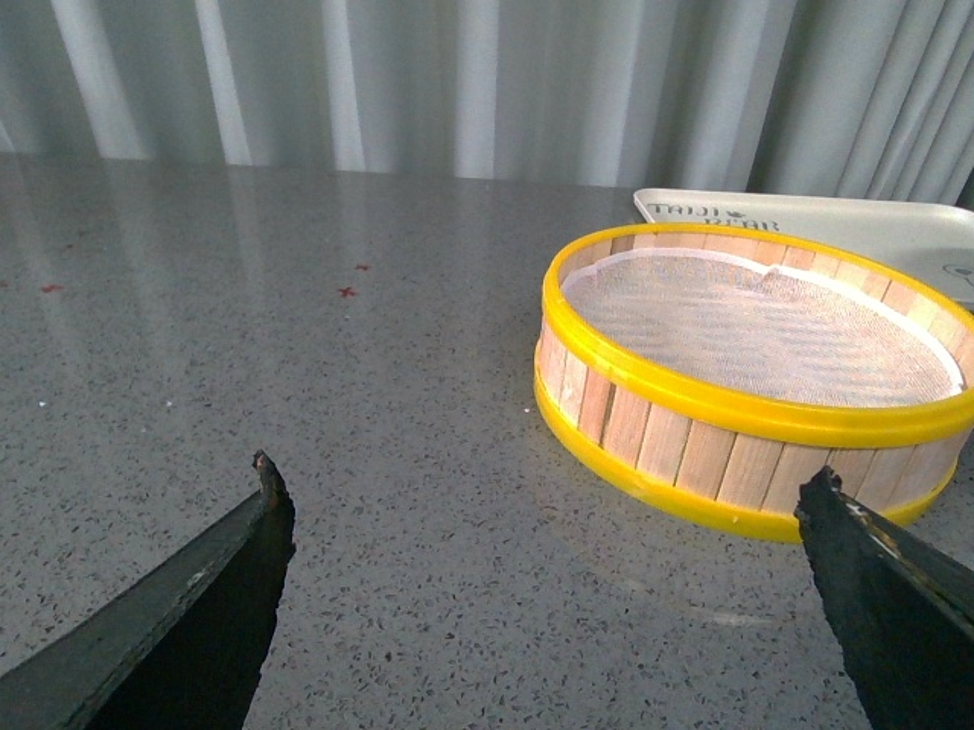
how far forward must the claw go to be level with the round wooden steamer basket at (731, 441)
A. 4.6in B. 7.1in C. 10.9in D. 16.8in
A
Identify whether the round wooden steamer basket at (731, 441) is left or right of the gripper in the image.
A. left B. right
B
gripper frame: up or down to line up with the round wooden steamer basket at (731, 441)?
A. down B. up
A
